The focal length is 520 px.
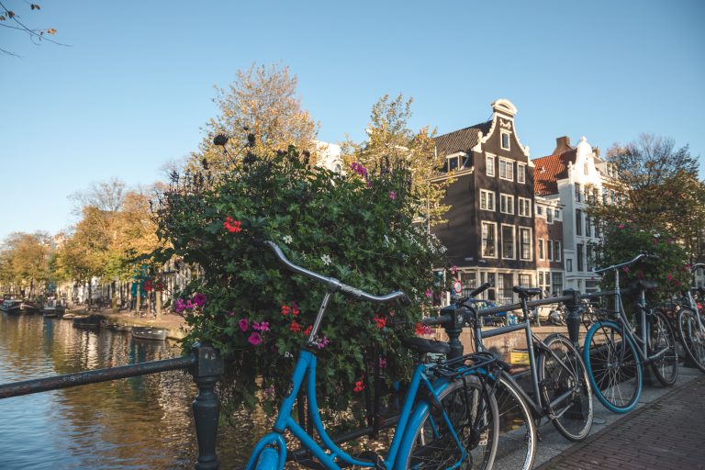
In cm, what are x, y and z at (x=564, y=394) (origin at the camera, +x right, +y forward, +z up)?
(156, 383, -118)

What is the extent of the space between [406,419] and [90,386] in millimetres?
18626

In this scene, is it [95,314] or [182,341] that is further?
[95,314]

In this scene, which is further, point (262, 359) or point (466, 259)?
point (466, 259)

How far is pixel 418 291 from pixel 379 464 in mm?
1293

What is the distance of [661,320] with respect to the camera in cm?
574

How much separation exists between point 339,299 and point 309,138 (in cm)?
2076

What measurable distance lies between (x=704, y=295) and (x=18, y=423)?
49.3 ft

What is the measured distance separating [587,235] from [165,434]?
3771 centimetres

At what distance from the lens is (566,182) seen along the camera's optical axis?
41.1 meters

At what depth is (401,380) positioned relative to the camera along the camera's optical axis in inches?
125

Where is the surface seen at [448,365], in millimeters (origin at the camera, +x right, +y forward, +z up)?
(512, 2771, -698)

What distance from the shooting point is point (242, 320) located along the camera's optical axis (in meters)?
2.51

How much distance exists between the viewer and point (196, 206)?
9.62 ft

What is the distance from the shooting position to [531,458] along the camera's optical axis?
3.08 metres

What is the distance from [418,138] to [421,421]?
75.2 feet

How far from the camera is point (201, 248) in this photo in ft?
8.94

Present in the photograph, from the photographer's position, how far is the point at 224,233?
8.77ft

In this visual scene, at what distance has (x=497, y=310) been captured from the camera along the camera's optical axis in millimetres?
3850

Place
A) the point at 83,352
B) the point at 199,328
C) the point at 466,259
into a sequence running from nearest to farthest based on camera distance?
the point at 199,328 < the point at 83,352 < the point at 466,259

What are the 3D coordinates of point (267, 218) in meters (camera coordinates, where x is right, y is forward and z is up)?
(-0.44, 2.69, 0.09)

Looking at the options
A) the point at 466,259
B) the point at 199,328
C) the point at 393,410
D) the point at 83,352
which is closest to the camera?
the point at 199,328

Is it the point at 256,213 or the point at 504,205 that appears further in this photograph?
the point at 504,205
